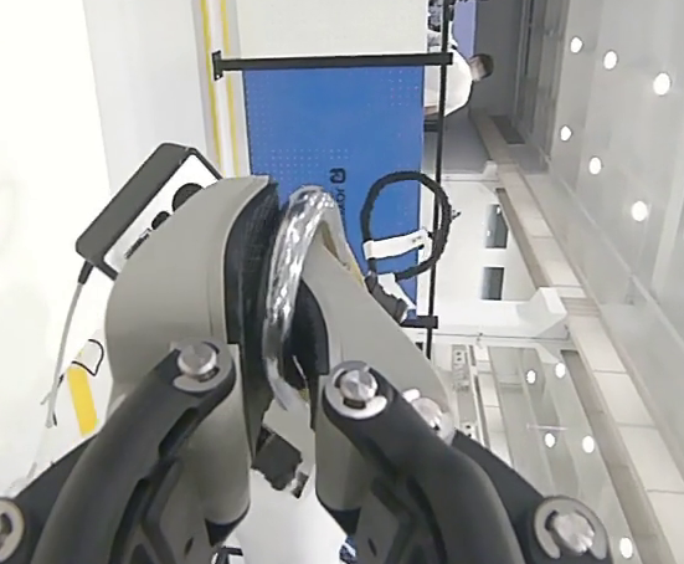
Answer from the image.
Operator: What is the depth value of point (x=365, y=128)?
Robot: 10.3 ft.
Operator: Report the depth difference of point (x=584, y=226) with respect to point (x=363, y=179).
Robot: 25.3 ft.
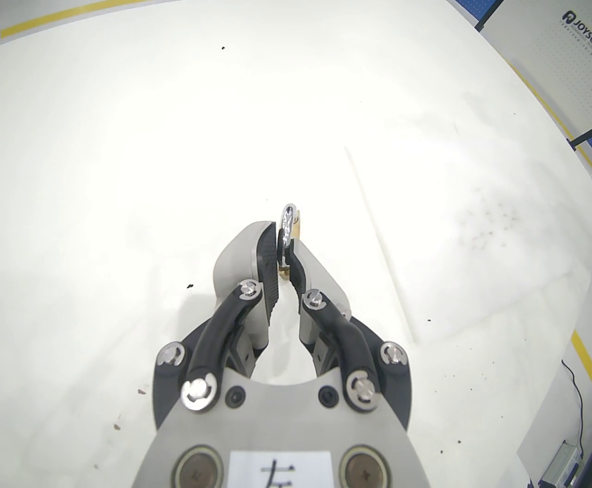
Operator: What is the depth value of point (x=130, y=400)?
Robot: 0.4 ft.
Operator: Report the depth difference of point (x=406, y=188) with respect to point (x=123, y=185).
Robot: 0.2 ft.
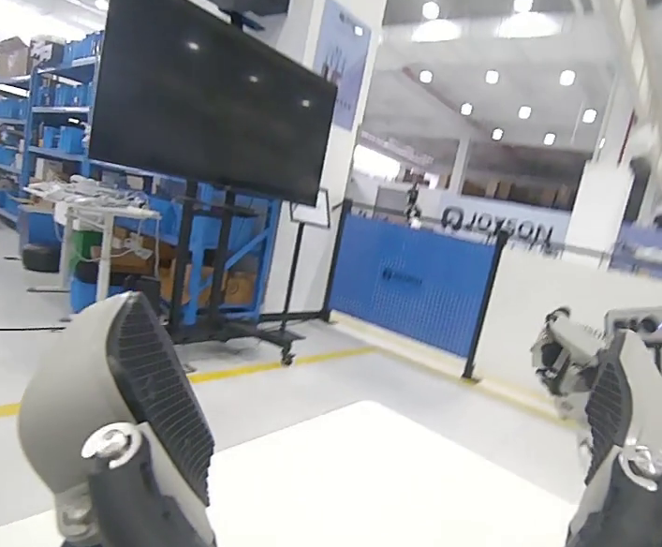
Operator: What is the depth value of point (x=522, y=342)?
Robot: 10.2 ft.
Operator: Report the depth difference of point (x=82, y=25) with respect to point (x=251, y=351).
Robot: 16.5 ft.
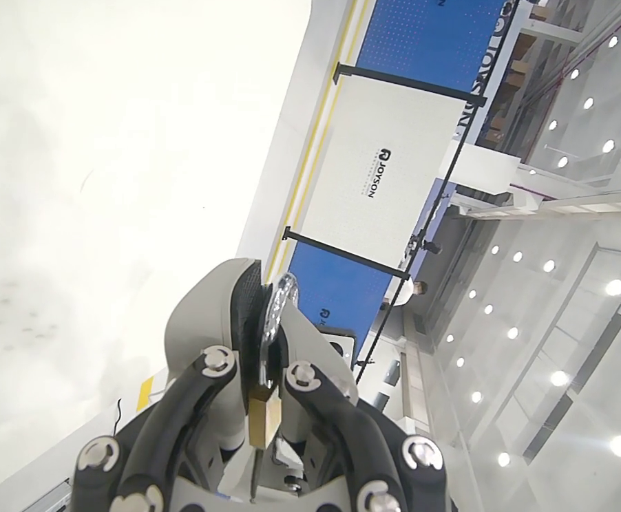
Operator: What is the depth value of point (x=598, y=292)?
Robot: 27.3 ft.
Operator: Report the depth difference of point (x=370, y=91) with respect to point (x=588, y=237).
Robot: -19.0 ft.
